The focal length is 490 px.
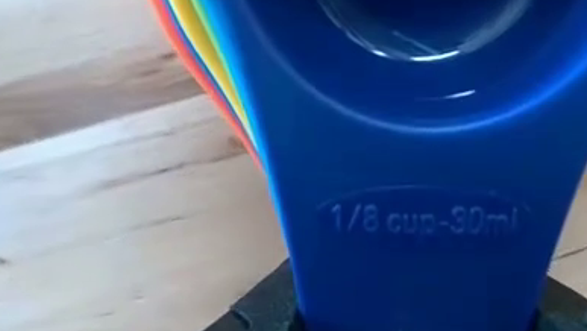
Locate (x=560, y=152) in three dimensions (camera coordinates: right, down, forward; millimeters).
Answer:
(34, -2, 59)

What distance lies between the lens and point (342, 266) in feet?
0.233

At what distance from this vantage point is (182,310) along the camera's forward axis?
15.1cm

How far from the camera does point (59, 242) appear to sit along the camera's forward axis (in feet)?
0.493

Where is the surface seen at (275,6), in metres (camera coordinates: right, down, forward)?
(-0.002, -0.020, 0.063)

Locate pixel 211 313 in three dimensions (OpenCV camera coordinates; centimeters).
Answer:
(-2.4, 4.5, 15.0)

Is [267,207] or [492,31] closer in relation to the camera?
[492,31]

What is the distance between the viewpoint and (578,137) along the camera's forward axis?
58mm

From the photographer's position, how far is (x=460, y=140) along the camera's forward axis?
6.0 centimetres

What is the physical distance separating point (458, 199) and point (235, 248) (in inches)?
3.62

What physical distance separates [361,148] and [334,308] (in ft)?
0.088

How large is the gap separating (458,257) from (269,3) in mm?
43

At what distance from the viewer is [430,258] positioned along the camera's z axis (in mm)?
68

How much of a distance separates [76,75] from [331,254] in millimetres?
100

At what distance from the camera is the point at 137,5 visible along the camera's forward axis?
13.3cm

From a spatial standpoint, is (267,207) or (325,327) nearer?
(325,327)

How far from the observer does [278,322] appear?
6.9 centimetres

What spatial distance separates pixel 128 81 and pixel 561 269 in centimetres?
13.4

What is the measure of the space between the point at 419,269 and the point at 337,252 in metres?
0.012

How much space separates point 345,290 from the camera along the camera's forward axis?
2.87 inches

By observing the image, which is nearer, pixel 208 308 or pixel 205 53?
pixel 205 53
